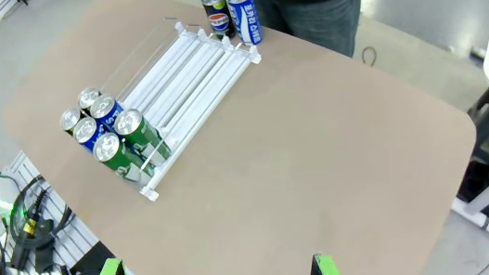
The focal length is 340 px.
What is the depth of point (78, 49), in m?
0.926
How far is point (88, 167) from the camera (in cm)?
71.9
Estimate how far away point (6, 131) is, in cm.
227.4
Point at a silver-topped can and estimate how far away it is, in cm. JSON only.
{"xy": [71, 116], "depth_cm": 62.2}
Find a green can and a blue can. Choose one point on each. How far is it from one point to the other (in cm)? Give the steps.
Green can: at (110, 150), depth ≈ 53.6 cm
Blue can: at (240, 0), depth ≈ 62.9 cm
Difference across the image ≈ 37.3 cm
Depth difference = 62.9 − 53.6 = 9.3 cm
Total distance = √(difference across the image² + depth difference²) = √(37.3² + 9.3²) = 38.4 cm
